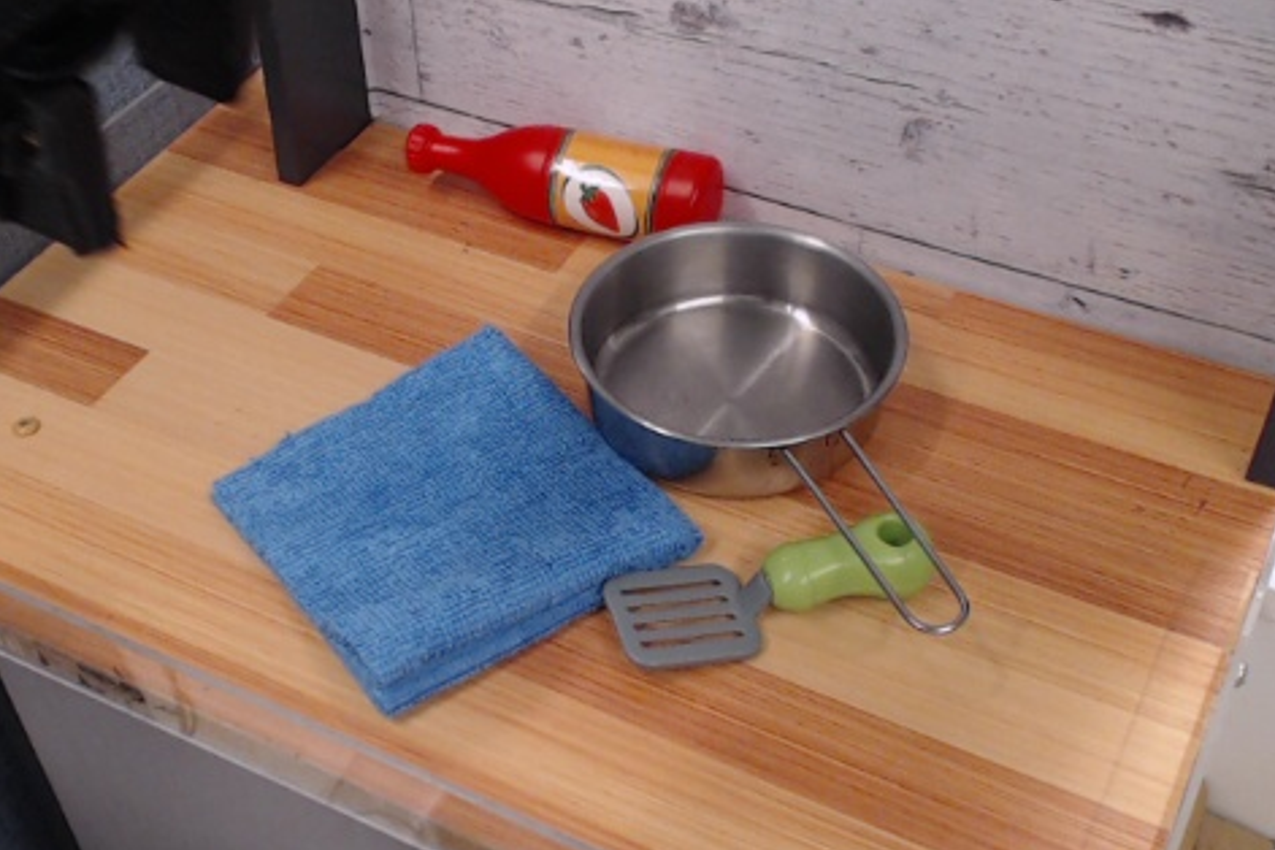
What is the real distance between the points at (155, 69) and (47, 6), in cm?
8.5
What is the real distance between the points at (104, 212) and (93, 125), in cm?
2.6
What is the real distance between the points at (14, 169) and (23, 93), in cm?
3.5
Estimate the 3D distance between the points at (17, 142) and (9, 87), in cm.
1.4
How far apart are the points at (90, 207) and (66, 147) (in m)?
0.022
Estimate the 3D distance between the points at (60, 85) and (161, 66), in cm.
7.6
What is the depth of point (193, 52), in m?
0.380
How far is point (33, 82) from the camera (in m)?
0.314
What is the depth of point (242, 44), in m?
0.378
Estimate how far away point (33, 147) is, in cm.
32.0
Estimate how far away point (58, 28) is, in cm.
32.8
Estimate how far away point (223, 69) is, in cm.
38.1
